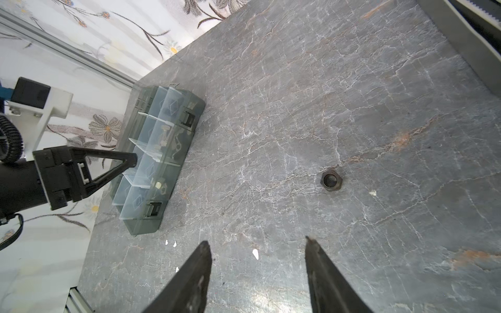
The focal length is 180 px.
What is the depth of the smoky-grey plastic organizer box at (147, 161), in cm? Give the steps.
True span ≈ 29.6 cm
Edges: (125, 222), (175, 89)
Span in pixels = √((175 - 125)² + (222 - 89)²) = 142 px
Depth = focal length × true span / span in pixels = 180 × 29.6 / 142 = 37.5 cm
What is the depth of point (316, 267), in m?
0.076
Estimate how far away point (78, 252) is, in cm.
60.7
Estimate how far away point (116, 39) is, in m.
0.583
